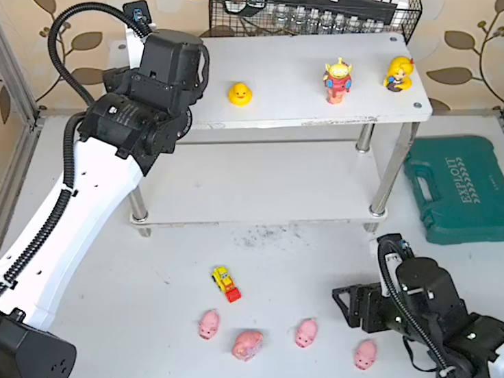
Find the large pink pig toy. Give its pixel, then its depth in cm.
(244, 345), 82.4 cm
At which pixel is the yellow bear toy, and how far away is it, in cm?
(396, 77), 76.1 cm
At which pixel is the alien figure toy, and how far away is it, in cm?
(337, 82), 71.6 cm
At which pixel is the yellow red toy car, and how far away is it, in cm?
(223, 276), 92.9 cm
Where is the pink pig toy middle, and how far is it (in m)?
(305, 334), 0.862 m
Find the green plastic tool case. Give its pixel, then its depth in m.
(459, 190), 1.011 m
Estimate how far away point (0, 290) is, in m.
0.43
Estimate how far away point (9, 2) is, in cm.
102.8
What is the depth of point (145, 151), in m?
0.52
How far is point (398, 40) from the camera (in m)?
0.86
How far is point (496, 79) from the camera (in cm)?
117.6
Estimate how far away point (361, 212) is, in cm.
96.9
